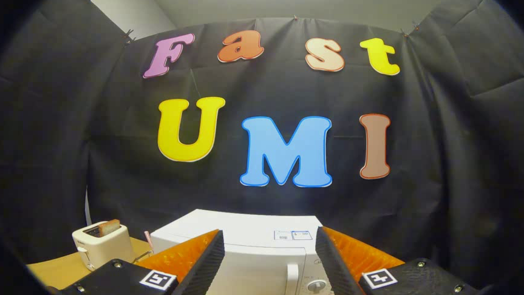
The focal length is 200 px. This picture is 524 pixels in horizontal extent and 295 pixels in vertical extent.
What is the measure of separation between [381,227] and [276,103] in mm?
726

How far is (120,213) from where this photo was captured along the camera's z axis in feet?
2.384

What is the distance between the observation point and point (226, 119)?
0.772m

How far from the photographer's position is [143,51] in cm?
88.9

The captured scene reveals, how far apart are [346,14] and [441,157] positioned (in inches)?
76.61

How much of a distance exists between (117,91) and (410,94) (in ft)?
4.858

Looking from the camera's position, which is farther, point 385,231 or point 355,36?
point 355,36

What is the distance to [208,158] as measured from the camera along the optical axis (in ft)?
2.459

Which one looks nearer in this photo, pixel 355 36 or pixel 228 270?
pixel 228 270

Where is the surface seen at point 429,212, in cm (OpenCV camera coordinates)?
(72.2, 32.1, 58.9)

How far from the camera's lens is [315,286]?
0.301m

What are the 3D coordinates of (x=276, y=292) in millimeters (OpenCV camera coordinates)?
(25, 352, 311)

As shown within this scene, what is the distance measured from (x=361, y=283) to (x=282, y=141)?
677 millimetres

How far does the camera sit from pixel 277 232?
1.449 feet

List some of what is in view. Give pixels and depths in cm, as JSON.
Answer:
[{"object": "white microwave", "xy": [253, 266], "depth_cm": 32.1}, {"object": "vertical door handle", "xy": [293, 284], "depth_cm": 30.4}]

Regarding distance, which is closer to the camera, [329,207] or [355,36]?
[329,207]

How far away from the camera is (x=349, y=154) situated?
2.301 ft

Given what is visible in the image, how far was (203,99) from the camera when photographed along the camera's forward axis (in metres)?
0.795
